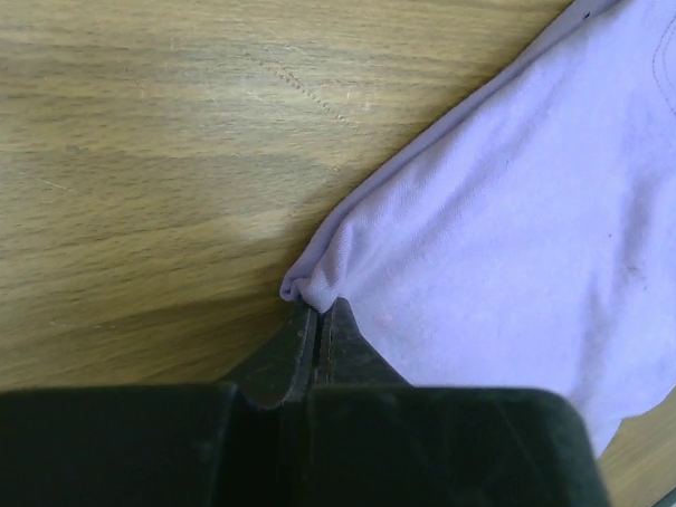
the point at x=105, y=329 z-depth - 12.1 cm.
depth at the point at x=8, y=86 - 9.9 cm.
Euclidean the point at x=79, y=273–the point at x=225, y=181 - 4.6 cm.
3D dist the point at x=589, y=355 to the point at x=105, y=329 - 23.3 cm.
